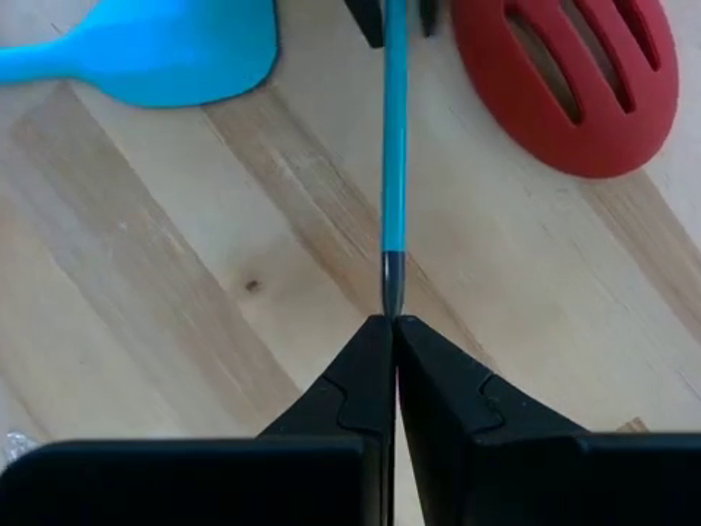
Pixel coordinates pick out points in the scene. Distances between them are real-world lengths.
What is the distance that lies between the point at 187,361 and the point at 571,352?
130 millimetres

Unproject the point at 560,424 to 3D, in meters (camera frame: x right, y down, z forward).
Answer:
(0.027, 0.021, 0.061)

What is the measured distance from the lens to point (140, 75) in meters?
0.15

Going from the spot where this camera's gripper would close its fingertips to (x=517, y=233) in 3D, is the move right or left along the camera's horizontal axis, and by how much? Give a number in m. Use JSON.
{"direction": "right", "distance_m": 0.040}

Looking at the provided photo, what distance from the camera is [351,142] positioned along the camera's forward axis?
151 mm

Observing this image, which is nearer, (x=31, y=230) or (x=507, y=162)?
(x=507, y=162)

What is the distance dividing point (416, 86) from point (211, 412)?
130 millimetres

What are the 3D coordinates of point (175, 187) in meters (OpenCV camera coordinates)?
(-0.058, -0.025, 0.159)

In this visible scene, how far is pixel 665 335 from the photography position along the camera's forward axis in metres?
0.15

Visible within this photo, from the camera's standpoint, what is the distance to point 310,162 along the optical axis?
153 millimetres

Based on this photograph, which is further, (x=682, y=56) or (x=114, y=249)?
(x=114, y=249)

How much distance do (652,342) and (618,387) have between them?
18 mm

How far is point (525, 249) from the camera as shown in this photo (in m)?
0.15

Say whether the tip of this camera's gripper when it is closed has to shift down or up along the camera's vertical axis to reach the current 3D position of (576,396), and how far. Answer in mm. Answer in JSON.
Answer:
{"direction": "down", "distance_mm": 26}

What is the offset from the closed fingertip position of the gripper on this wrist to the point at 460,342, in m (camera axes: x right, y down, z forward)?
(0.024, 0.008, 0.047)

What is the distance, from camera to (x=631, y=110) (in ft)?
0.42

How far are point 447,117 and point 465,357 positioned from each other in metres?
0.09

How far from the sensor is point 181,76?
0.485 ft

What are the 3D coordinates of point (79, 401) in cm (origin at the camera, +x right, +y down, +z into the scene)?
(-9.9, 5.0, 17.5)

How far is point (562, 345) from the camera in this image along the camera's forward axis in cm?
15.2

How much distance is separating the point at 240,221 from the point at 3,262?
0.293 feet

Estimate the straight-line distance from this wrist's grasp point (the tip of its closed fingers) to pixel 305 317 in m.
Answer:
0.06

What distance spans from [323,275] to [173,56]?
0.272 feet

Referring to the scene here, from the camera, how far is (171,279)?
6.45 inches
